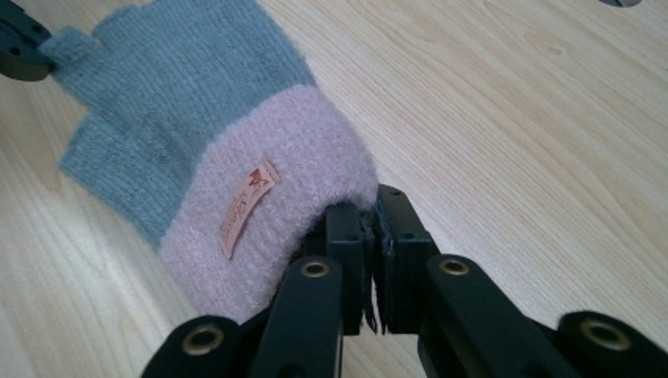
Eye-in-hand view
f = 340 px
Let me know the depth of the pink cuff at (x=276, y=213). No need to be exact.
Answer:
Depth: 9 centimeters.
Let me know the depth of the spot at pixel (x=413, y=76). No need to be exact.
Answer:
Depth: 22 centimeters.
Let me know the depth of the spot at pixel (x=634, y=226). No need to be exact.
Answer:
Depth: 18 centimeters.
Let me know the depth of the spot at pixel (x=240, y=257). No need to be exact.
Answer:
Depth: 9 centimeters.
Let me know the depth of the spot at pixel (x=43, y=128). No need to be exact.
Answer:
Depth: 18 centimeters.
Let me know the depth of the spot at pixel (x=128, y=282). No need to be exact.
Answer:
Depth: 15 centimeters.
